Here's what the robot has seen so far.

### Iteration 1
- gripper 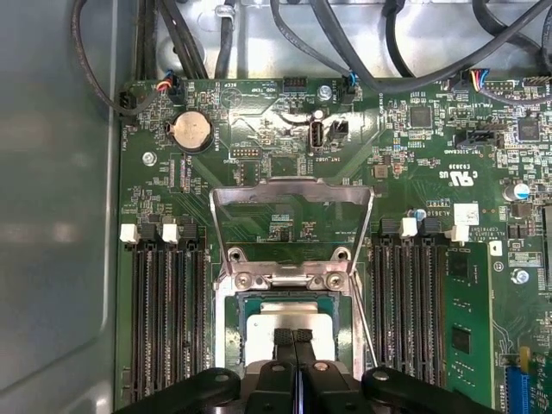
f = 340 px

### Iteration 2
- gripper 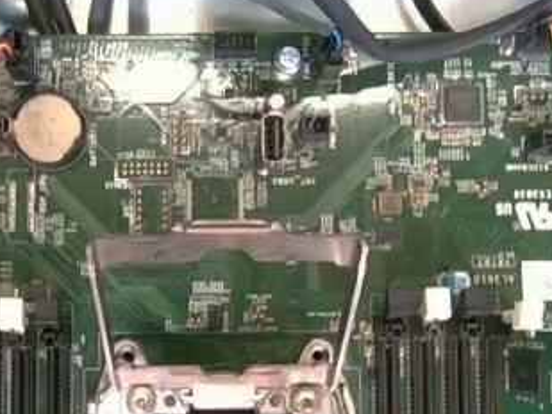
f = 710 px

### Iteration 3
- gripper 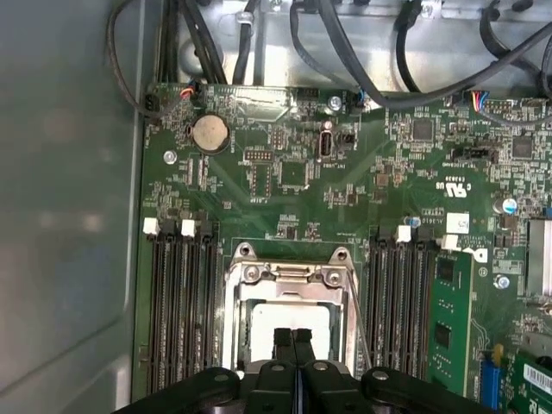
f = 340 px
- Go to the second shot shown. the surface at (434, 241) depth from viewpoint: 21.3 centimeters
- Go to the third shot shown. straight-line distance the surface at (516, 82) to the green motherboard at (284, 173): 15.4 centimeters
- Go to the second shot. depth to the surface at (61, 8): 22.4 centimeters
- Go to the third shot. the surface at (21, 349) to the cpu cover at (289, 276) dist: 12.2 centimeters
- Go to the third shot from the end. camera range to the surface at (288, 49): 20.1 centimeters
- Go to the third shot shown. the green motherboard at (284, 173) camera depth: 19.8 centimeters
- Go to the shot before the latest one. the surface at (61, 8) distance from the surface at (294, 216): 9.9 centimeters
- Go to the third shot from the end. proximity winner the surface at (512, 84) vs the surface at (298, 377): the surface at (298, 377)
